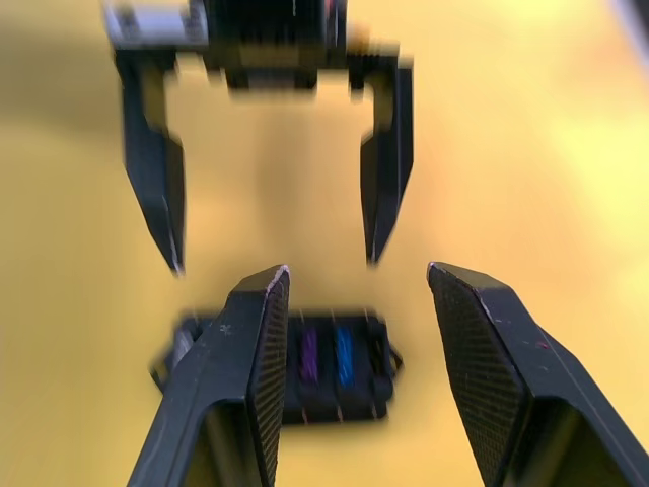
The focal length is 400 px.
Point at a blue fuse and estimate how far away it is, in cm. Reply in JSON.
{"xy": [343, 335], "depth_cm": 17.1}
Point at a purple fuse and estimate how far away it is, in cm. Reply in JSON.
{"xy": [309, 339], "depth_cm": 16.9}
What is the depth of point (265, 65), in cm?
14.7
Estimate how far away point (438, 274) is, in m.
0.097
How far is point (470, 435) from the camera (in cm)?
7.6
